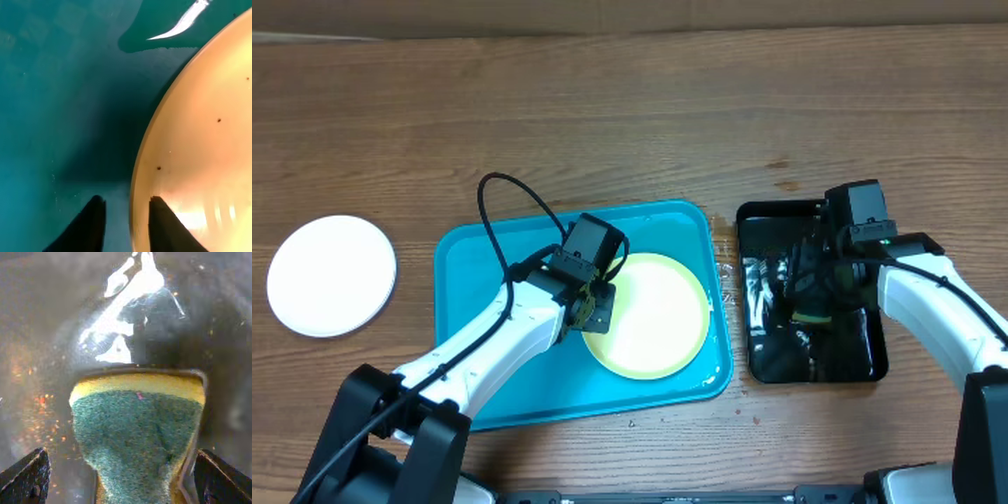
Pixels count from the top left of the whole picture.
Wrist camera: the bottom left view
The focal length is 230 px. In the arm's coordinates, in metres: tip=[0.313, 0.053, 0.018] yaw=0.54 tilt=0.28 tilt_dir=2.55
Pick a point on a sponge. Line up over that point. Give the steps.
Sponge: at (137, 426)
Spot straight below the gripper: (120, 460)
Offset right in the image ≈ 0.008 m
Offset up in the image ≈ 0.016 m
Image right, in the arm's axes = (cos(yaw), sin(yaw)) = (cos(0.54), sin(0.54)) = (0.858, 0.514)
Image up, in the arm's axes = (-sin(yaw), cos(yaw)) = (-0.514, 0.858)
Move = offset right × image right + offset up × image up = 0.008 × (0.858, 0.514) + 0.016 × (-0.514, 0.858) = (-0.001, 0.018) m
Target = tip + move = (0.313, 0.053) + (-0.001, 0.018) = (0.312, 0.071) m
Length of the move = √((-0.001)² + 0.018²) = 0.018 m
Lined up before moving (within 0.02 m)? 0.018 < 0.02, so yes
